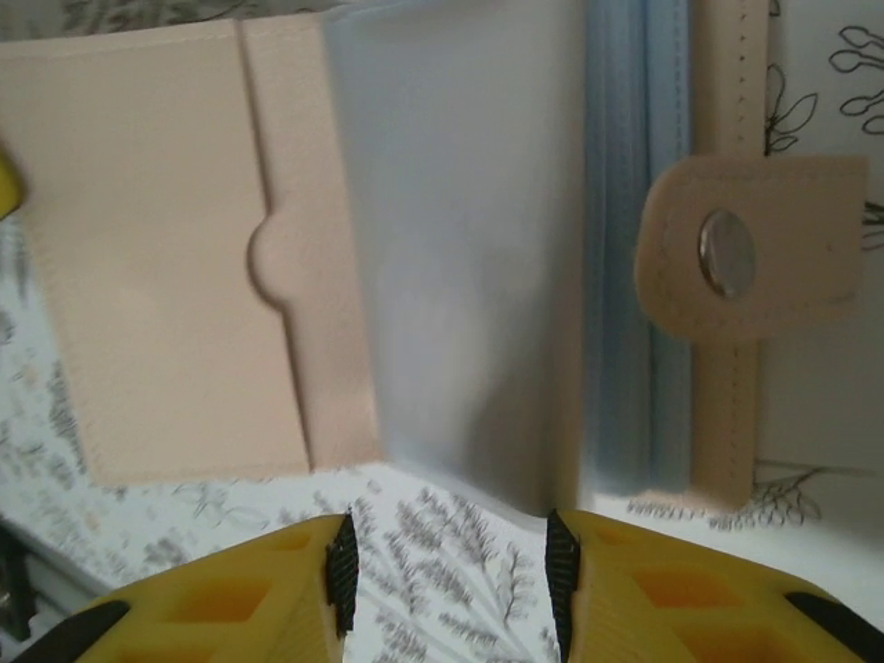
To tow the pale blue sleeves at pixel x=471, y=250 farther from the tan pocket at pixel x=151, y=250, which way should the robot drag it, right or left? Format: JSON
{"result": "right"}
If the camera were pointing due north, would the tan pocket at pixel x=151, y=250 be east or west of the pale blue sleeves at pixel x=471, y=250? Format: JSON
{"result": "west"}
